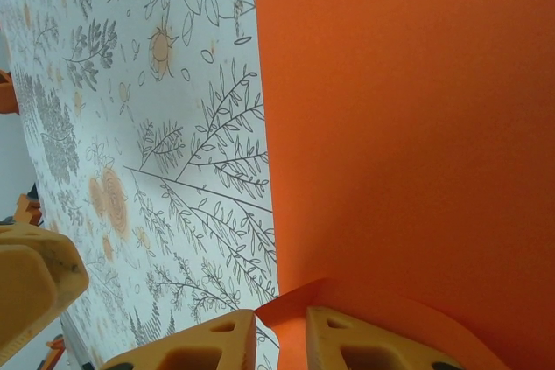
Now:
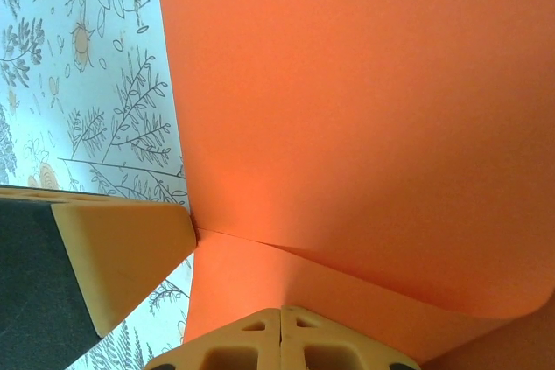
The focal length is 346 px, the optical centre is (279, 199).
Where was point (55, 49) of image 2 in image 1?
[129, 54]
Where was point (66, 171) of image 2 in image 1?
[133, 181]
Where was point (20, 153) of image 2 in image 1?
[83, 154]
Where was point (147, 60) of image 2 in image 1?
[245, 77]
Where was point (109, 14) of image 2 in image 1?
[199, 20]
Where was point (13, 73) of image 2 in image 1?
[80, 75]
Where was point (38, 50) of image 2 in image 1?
[109, 53]
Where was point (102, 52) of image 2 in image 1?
[186, 62]
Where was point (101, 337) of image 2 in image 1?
moved
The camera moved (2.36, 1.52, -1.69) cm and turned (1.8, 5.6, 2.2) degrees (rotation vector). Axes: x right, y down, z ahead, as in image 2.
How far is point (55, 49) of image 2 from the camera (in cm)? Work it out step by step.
In image 1: (129, 54)
Lens distortion: small
With the camera's turn undone = (129, 54) rotated by (-1.8, -5.6, -2.2) degrees = (84, 66)
Shift in x = 84 - 55 = 29 px
Pixels from centre = 84 - 279 = -195 px
Depth = (focal length × move right - pixels from centre × move ahead) / shift = (346 × 2.36 - (-195) × (-1.69)) / 29 = (816.56 - 329.55) / 29 = 487.01 / 29 = 16.8 cm
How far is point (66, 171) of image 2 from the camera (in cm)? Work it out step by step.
In image 1: (133, 181)
Lens distortion: small
With the camera's turn undone = (133, 181) rotated by (-1.8, -5.6, -2.2) degrees = (91, 198)
Shift in y = 198 - 171 = 27 px
Pixels from centre = 198 - 199 = -1 px
Depth = (focal length × move down - pixels from centre × move ahead) / shift = (346 × 1.52 - (-1) × (-1.69)) / 27 = (525.92 - 1.69) / 27 = 524.23 / 27 = 19.4 cm
